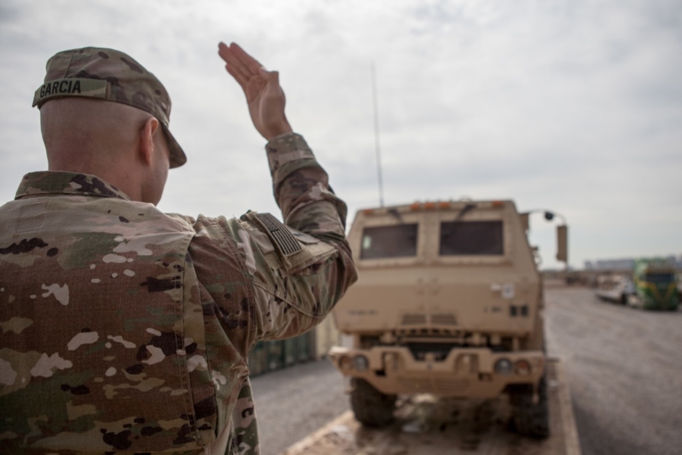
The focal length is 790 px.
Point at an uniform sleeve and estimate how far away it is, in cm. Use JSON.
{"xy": [282, 251], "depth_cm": 136.8}
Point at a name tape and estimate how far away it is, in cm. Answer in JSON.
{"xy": [71, 89], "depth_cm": 134.7}
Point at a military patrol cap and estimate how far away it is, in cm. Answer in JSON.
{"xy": [109, 85], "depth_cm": 136.4}
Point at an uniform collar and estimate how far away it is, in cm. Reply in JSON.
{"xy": [67, 185], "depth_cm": 133.9}
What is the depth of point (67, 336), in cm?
124.1
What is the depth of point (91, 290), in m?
1.243
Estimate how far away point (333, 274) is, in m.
1.487
